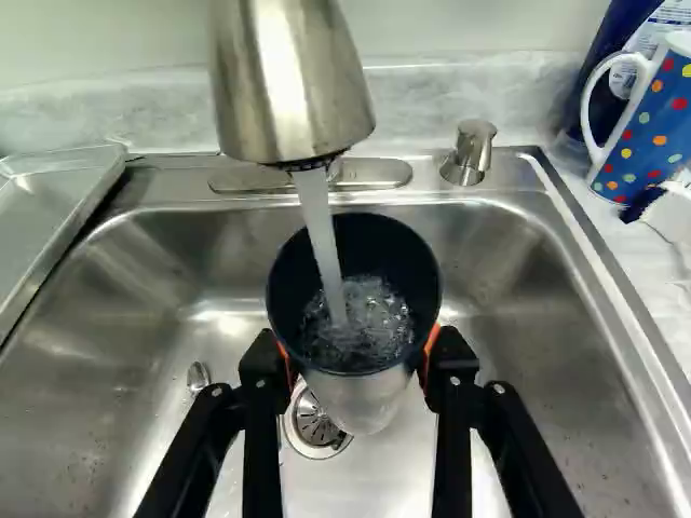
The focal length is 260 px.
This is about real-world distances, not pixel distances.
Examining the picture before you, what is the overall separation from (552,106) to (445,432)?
0.422 metres

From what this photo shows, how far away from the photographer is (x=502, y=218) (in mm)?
302

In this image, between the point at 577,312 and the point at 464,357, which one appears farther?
the point at 577,312

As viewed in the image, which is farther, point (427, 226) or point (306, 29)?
point (427, 226)

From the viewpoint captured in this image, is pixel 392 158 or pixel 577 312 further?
pixel 392 158

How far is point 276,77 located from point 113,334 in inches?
15.06

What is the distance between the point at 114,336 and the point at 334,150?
38.7 centimetres

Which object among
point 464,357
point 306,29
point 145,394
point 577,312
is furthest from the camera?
point 145,394

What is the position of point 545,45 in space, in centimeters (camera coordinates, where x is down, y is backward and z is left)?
(-27.0, -30.2, -23.1)

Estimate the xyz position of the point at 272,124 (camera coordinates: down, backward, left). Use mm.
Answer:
(-40, -71, 23)

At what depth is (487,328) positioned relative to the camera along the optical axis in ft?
1.240

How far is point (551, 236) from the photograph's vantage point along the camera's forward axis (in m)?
0.273

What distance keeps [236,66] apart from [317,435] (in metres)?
0.400

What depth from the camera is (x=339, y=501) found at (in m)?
0.312

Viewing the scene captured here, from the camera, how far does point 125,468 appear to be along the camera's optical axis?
319mm

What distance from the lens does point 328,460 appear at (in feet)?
1.102

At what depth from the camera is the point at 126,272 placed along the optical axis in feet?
1.062

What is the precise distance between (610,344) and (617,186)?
175mm

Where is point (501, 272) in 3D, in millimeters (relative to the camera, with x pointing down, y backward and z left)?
(4, -332, -189)

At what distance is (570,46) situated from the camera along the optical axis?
0.300m

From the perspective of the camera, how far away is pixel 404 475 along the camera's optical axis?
32.1 centimetres

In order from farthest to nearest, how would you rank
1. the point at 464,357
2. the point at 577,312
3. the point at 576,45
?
the point at 576,45 > the point at 577,312 > the point at 464,357

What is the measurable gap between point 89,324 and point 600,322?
517 millimetres
